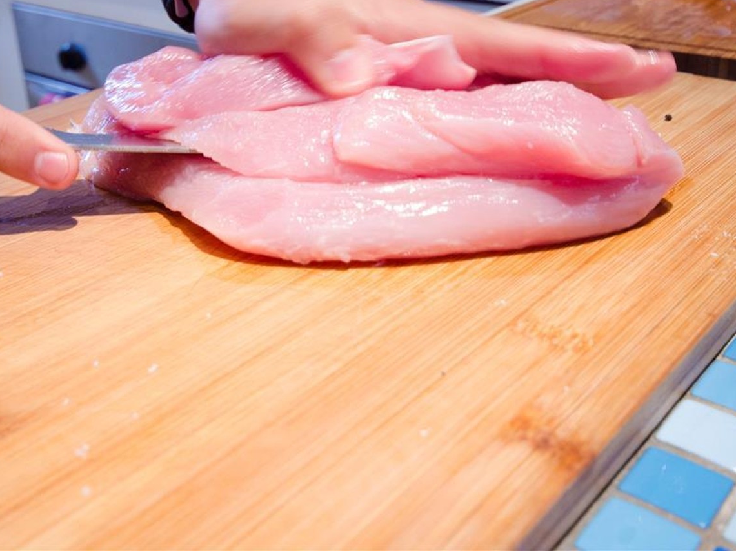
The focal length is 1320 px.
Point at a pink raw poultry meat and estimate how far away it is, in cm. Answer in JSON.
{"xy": [402, 180], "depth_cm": 51.6}
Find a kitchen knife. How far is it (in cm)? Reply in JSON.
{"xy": [70, 139], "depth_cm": 53.0}
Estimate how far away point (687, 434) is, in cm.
42.4
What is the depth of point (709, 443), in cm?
42.1
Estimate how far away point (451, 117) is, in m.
0.512
